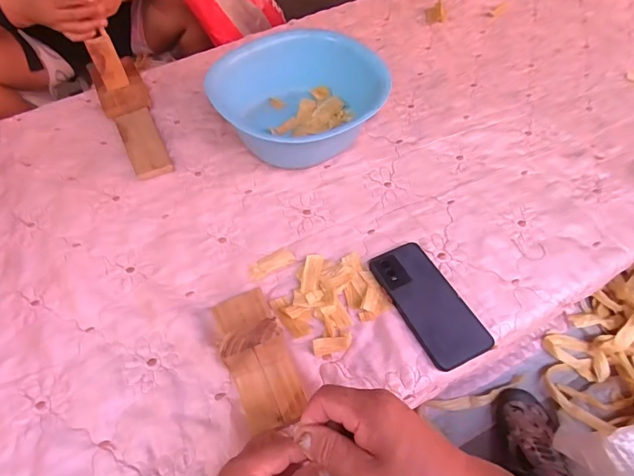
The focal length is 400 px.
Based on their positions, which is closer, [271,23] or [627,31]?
[627,31]

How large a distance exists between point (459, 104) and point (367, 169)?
0.231 m

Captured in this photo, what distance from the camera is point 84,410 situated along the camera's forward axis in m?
0.446

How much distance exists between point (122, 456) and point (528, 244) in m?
0.577

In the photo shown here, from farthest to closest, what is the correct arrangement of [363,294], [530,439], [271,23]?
[271,23] → [530,439] → [363,294]

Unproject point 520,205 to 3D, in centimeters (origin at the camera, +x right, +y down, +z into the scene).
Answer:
(29.7, -4.8, 62.1)

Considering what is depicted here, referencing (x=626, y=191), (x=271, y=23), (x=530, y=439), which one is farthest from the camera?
(x=271, y=23)

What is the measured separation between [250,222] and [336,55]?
33.2cm

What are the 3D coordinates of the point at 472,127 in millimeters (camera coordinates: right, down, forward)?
(263, -188, 713)

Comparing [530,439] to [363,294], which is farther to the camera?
[530,439]

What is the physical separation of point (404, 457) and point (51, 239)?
0.568 metres

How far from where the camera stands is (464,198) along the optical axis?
24.74 inches

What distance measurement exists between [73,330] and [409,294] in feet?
1.436

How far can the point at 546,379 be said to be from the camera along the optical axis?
82.2cm

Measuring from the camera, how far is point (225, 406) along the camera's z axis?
1.476ft

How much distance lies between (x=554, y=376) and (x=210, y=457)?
0.718m

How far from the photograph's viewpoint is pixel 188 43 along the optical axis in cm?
96.4

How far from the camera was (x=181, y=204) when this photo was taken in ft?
2.004

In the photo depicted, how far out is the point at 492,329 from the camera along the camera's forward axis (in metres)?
0.513

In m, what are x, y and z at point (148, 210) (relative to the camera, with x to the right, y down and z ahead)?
(-0.262, -0.042, 0.602)

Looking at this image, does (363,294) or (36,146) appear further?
(36,146)

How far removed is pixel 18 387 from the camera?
0.454 metres

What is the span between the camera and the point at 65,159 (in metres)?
0.658
